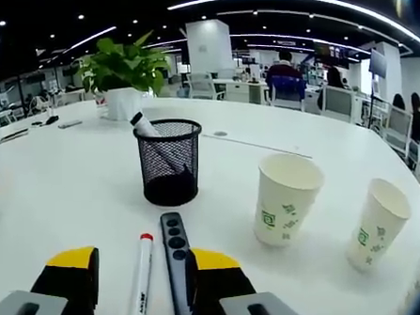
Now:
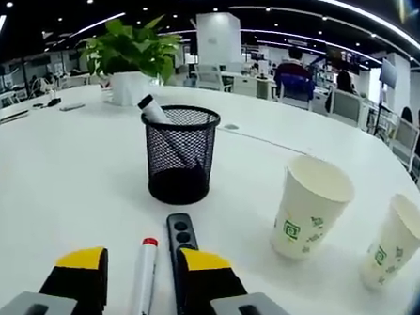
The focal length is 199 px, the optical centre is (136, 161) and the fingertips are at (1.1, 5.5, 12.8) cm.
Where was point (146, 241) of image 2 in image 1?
[143, 237]
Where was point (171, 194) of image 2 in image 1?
[164, 197]
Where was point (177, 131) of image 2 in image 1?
[164, 142]
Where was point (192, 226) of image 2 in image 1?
[182, 222]
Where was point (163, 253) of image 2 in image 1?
[158, 246]
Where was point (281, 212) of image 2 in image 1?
[258, 205]
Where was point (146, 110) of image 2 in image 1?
[137, 126]
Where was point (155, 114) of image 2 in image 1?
[145, 128]
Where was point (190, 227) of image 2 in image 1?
[180, 223]
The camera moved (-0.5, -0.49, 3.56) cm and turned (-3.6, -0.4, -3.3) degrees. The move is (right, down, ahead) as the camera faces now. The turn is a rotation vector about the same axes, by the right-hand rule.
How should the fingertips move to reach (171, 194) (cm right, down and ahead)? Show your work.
In image 1: (164, 197)
Lens distortion: small
With the camera's turn undone = (164, 197) rotated by (3.6, 0.4, 3.3) degrees = (163, 186)
Disparity in x = 163 − 171 = -8 px, too small to triangulate
Depth by eye ≈ 22.6 cm
Right of the camera = (x − centre x) × depth ÷ focal length = (171 − 136) × 22.6 ÷ 199 = 4.0 cm
Down from the camera = (y − centre y) × depth ÷ focal length = (194 − 161) × 22.6 ÷ 199 = 3.7 cm
Offset = (right, down, depth) − fingertips = (4.0, 3.7, 22.6) − (1.1, 5.5, 12.8) = (2.9, -1.8, 9.8) cm
Is that point where the fingertips would close? no
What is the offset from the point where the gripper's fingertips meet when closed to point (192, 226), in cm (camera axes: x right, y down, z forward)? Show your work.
In image 1: (182, 222)
Lens distortion: small
With the camera's turn undone = (182, 222) rotated by (3.6, 0.4, 3.3) degrees = (179, 211)
Disparity in y = 211 − 226 = -15 px
Pixels from centre = 211 − 161 = 50 px
Depth = (focal length × move down − pixels from centre × move ahead) ÷ disparity = (199 × (-0.49) − 50 × 3.56) ÷ (-15) = (-97.51 − 178) ÷ (-15) = -275.51 ÷ (-15) = 18.4 cm
Right of the camera ≈ 5.5 cm
Down from the camera ≈ 6.4 cm
Offset = (right, down, depth) − fingertips = (5.5, 6.4, 18.4) − (1.1, 5.5, 12.8) = (4.4, 0.9, 5.6) cm
Is that point where the fingertips would close? no
